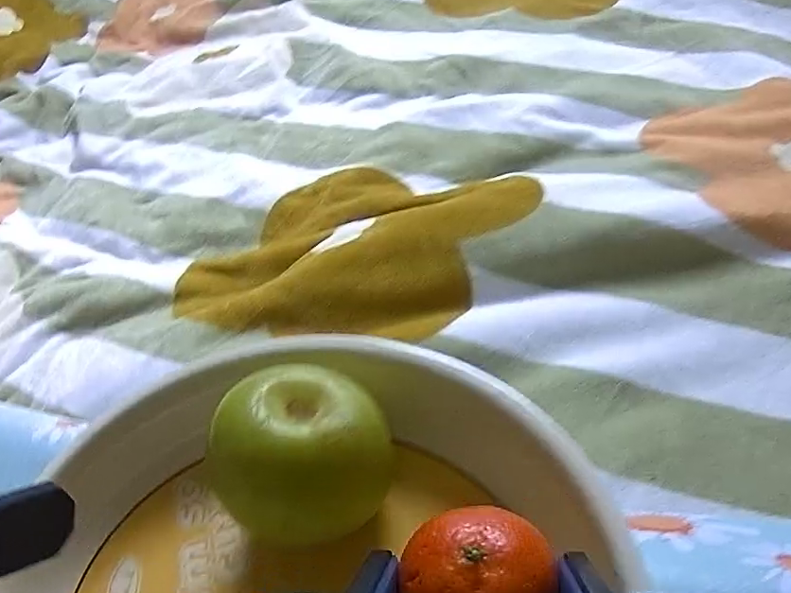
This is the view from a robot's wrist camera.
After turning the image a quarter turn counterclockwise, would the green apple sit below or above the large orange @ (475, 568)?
below
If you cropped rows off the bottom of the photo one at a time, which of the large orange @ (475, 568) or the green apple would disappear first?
the large orange
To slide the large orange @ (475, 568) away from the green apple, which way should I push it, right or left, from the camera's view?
right
